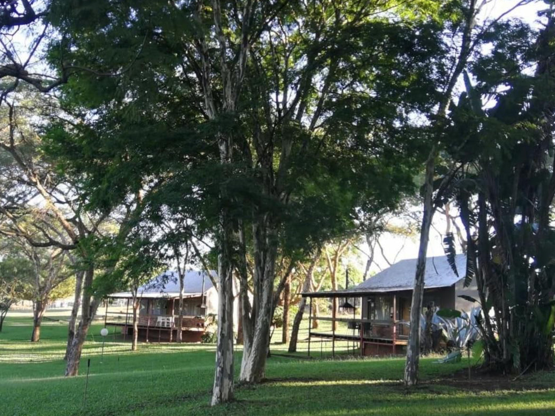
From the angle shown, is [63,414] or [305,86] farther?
[305,86]

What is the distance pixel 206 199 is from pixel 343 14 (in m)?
6.34

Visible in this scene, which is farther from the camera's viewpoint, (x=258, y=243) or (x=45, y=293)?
(x=45, y=293)

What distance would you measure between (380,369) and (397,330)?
12.5m

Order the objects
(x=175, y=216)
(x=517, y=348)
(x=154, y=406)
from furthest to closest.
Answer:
(x=517, y=348)
(x=154, y=406)
(x=175, y=216)

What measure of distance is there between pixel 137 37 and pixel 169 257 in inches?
136

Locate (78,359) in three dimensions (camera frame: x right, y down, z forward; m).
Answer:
(-6.85, 5.21, 20.35)

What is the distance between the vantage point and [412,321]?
472 inches

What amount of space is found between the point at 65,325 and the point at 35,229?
3232 centimetres

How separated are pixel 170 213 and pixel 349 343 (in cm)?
2921

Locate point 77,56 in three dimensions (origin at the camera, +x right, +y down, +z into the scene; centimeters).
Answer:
(-329, -249, 966)

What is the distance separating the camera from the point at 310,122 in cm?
1406

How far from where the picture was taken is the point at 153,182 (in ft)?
40.0

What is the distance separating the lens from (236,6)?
41.2ft

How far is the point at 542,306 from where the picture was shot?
13533 mm

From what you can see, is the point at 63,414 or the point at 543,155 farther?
the point at 543,155

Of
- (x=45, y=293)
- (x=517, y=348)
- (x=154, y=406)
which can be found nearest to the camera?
(x=154, y=406)

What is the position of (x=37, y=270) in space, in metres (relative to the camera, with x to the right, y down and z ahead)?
(-16.57, 4.31, 40.61)

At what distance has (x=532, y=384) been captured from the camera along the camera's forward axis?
39.6 feet

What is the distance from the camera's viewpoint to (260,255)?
13.1m

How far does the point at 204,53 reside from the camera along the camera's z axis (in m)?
11.6

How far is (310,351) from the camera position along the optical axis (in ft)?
101

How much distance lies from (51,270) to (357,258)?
2278cm
